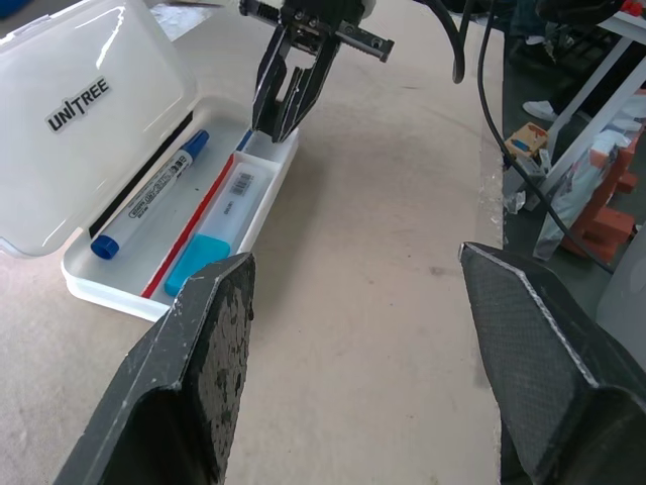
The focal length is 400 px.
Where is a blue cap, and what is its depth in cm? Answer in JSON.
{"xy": [104, 247], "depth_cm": 20.9}
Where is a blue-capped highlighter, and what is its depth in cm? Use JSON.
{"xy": [220, 232], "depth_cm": 23.9}
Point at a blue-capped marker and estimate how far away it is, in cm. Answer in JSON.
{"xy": [126, 222], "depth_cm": 22.4}
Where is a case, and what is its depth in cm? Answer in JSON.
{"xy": [102, 98], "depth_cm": 23.6}
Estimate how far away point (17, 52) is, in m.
0.198
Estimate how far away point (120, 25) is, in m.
0.257
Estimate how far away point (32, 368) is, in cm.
17.0
